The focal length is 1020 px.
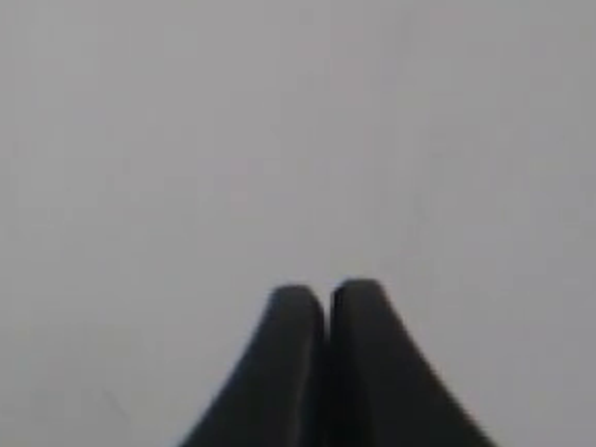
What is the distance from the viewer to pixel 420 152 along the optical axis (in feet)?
1.292

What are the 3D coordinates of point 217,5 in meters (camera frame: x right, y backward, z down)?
(-0.034, -0.414, -0.089)

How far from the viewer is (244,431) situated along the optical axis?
0.087 m

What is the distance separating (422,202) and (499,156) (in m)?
0.034

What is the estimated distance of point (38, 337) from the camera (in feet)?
1.336

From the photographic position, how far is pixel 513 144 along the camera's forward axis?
38.9 cm

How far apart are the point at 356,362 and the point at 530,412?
29.5 centimetres

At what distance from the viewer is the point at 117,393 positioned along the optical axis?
15.75 inches

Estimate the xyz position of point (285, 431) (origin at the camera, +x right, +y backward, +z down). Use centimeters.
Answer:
(-0.1, -8.7, 1.7)

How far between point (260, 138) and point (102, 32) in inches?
3.21

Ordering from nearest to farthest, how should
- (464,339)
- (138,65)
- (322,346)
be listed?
(322,346) → (464,339) → (138,65)

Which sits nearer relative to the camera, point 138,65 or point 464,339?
point 464,339

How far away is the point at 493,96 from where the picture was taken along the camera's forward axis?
39.2 cm

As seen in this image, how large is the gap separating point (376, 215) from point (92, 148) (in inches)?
4.64

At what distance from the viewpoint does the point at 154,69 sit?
1.360 ft

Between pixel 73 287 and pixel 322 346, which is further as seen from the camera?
pixel 73 287

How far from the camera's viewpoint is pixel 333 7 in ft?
1.333

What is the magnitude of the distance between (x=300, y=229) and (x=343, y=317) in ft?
0.952

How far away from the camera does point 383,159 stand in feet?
1.298

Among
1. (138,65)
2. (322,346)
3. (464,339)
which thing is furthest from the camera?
(138,65)

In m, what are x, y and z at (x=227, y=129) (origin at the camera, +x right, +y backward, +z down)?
(-0.028, -0.407, -0.037)
